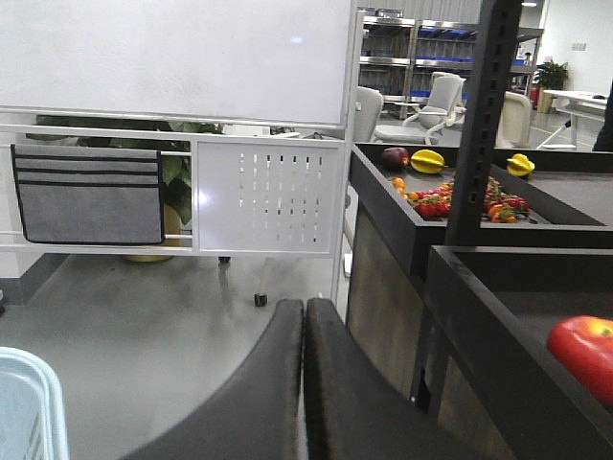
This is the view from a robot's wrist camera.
[INFO] closer to viewer pixel (x=224, y=306) vs pixel (x=380, y=251): Pixel (x=380, y=251).
[INFO] pixel (x=99, y=383) distance to camera: 1.49 m.
[INFO] deeper object, pixel (x=296, y=252) vs pixel (x=585, y=208): Pixel (x=296, y=252).
[INFO] pixel (x=358, y=48) distance to camera: 1.32 m.
[INFO] true distance pixel (x=585, y=208) to pixel (x=99, y=383): 1.47 m.
